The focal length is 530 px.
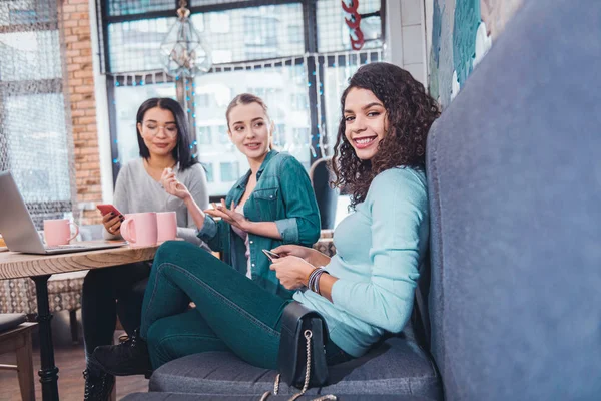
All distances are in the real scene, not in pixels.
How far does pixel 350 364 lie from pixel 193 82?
529 cm

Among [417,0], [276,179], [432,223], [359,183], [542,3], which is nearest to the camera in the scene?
[542,3]

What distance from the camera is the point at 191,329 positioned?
1.34 m

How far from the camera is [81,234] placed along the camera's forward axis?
3.48 meters

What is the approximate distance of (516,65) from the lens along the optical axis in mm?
600

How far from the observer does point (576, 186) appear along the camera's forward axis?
57 centimetres

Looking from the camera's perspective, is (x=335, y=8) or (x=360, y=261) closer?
(x=360, y=261)

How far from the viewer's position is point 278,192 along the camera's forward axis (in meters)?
1.94

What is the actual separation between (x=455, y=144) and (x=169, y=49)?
14.6ft

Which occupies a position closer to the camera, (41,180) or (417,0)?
(417,0)

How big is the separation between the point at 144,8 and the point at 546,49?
6.16m

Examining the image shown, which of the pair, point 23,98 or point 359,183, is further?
point 23,98

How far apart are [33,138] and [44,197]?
2.09ft

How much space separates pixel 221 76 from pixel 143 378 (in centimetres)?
395

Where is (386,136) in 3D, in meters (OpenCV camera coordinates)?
(0.20, -0.15, 1.22)

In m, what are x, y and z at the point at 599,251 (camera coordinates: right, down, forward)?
(0.32, 0.05, 0.57)

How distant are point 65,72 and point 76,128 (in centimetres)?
61

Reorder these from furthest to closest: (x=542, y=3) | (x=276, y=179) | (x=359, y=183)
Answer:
1. (x=276, y=179)
2. (x=359, y=183)
3. (x=542, y=3)

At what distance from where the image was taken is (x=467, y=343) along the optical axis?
701 millimetres

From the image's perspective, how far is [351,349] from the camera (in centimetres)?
114

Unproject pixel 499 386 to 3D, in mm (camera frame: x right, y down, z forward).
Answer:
(246, 230, 659)

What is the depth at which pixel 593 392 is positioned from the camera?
60cm

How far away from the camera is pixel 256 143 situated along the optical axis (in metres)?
2.06
